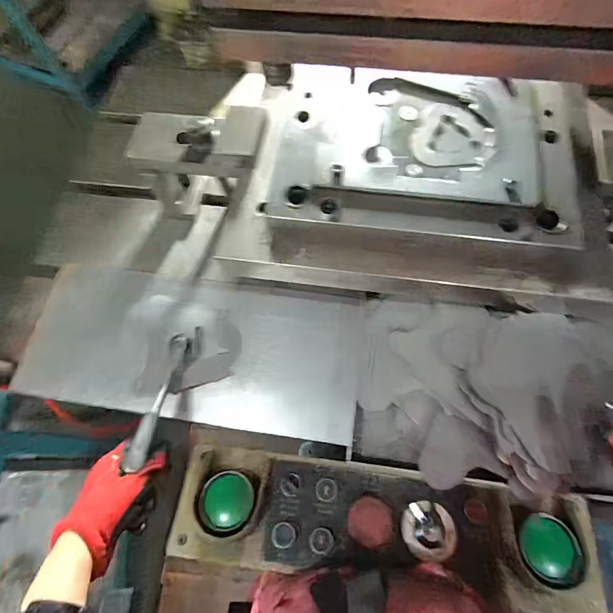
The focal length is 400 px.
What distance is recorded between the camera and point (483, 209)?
15.89 inches

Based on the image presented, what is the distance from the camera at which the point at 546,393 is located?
1.395 ft

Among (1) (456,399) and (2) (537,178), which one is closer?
(2) (537,178)

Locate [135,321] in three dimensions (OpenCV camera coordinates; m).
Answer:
(-0.244, 0.020, 0.583)

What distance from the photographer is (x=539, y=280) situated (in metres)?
0.429

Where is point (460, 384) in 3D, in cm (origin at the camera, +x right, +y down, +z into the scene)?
(17.6, 8.8, 45.7)

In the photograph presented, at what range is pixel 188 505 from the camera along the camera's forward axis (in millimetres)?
585

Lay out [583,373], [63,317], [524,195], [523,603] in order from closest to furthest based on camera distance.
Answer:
[524,195]
[583,373]
[523,603]
[63,317]

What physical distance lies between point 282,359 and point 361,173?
28.1 cm

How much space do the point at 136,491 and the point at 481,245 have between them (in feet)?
1.499

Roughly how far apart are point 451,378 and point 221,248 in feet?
1.064

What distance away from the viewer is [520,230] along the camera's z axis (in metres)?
0.395

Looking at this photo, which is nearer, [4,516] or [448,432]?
[448,432]

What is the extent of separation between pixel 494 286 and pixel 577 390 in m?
0.140

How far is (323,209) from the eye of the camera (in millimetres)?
416

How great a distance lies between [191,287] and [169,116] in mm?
244

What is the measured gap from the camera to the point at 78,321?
0.595 m

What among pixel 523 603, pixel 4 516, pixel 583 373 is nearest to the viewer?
pixel 583 373

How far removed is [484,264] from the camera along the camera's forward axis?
1.466 ft

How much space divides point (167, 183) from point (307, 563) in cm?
55.8

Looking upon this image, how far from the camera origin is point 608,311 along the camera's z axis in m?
0.451

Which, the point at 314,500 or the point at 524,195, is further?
the point at 314,500

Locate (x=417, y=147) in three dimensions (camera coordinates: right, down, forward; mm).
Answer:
(125, -181, 437)
